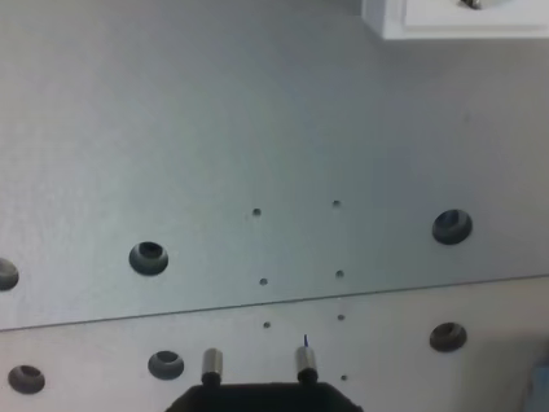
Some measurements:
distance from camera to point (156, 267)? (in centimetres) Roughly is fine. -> 37
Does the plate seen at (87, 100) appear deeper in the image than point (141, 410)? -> no
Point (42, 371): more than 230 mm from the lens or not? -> yes
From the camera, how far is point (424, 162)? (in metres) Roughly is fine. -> 0.35
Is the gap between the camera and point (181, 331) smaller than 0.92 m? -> yes
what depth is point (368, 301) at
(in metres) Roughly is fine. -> 0.38
